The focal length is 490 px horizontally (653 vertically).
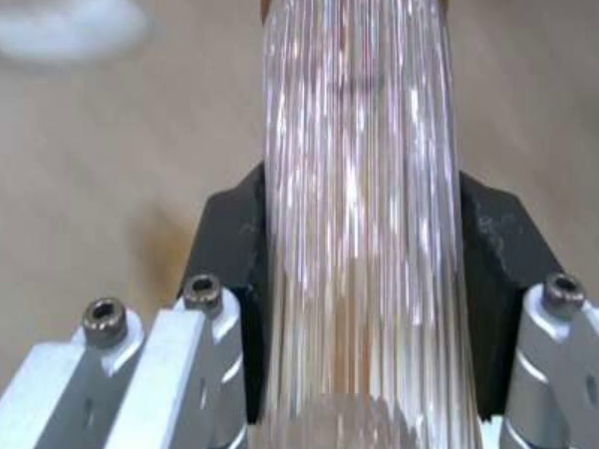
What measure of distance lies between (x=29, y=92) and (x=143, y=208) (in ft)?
0.971

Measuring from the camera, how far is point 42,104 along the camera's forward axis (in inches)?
27.58

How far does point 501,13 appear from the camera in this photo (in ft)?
2.793

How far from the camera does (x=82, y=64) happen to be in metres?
0.768

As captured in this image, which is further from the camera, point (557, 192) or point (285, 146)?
point (557, 192)

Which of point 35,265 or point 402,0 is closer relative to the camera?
point 402,0

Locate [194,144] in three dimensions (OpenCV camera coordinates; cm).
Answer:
(-13.7, -8.0, 63.9)

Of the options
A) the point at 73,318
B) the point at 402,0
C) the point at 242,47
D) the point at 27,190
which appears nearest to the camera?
the point at 402,0

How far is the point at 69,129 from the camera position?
664mm

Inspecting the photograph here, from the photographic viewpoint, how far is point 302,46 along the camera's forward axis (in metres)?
0.110

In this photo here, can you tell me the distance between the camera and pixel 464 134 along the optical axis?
63.8 cm

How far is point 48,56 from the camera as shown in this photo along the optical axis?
782 millimetres

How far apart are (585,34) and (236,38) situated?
1.944ft

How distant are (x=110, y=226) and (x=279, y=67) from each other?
1.592 feet

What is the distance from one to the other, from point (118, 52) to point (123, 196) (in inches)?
11.51

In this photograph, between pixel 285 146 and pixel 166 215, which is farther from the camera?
pixel 166 215

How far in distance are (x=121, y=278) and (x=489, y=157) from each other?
1.483 feet

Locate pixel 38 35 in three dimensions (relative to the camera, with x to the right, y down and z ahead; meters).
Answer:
(-0.439, -0.240, 0.814)

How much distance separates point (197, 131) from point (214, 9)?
302 millimetres

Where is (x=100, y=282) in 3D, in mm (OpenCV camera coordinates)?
(-204, 44, 505)

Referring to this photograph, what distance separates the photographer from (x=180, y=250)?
1.533 feet

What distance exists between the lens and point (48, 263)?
0.521 m

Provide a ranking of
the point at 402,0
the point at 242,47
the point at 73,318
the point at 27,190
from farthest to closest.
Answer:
the point at 242,47 > the point at 27,190 > the point at 73,318 > the point at 402,0
